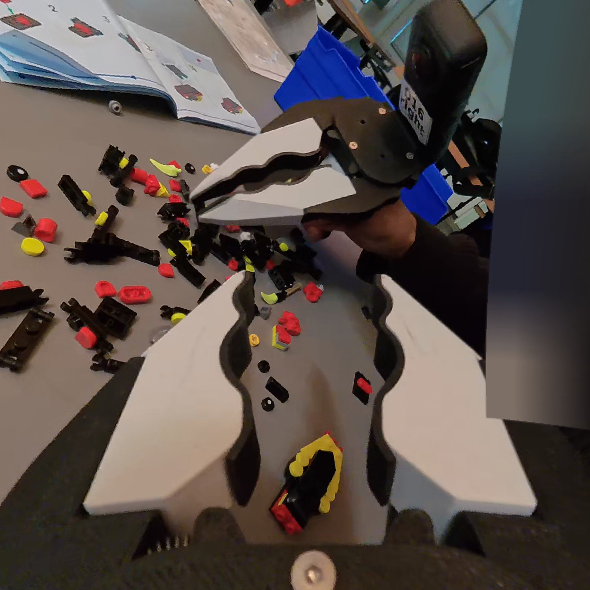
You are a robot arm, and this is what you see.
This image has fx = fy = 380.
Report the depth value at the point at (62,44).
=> 10.1 inches
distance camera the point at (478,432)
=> 2.8 inches
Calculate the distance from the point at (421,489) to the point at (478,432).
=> 0.7 inches
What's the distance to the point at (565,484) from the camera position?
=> 2.4 inches
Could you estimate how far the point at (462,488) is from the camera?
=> 2.4 inches
